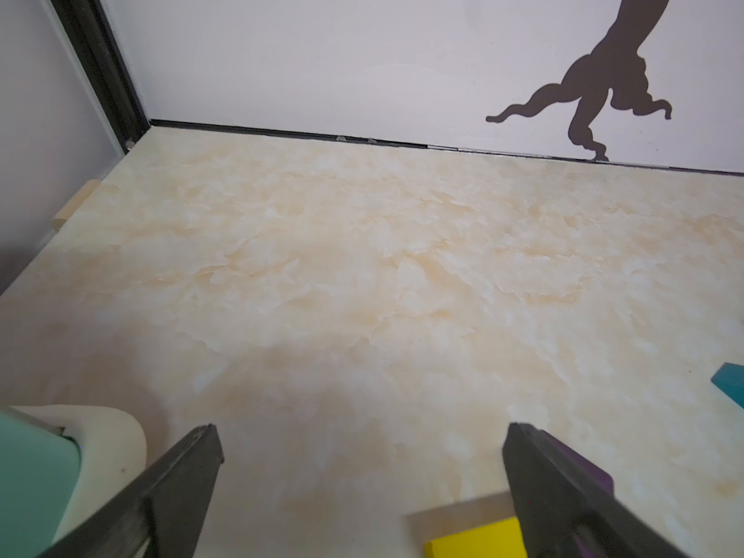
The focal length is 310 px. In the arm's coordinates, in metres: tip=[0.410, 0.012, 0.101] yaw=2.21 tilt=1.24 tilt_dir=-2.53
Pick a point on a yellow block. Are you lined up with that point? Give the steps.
Yellow block: pixel (497, 539)
Spot straight below the gripper: (345, 502)
Gap right in the picture ≈ 0.069 m
Gap up in the picture ≈ -0.015 m
Picture right, in the arm's axes = (cos(yaw), sin(yaw)) = (cos(2.21), sin(2.21)) = (-0.597, 0.803)
Picture up, in the arm's axes = (-sin(yaw), cos(yaw)) = (-0.803, -0.597)
Move = gap right × picture right + gap up × picture up = 0.069 × (-0.597, 0.803) + (-0.015) × (-0.803, -0.597) = (-0.029, 0.064) m
New position = tip + move = (0.410, 0.012) + (-0.029, 0.064) = (0.381, 0.076) m
Length of the move = √((-0.029)² + 0.064²) = 0.070 m
Lined up (within 0.02 m)? 0.070 ≥ 0.02, so no
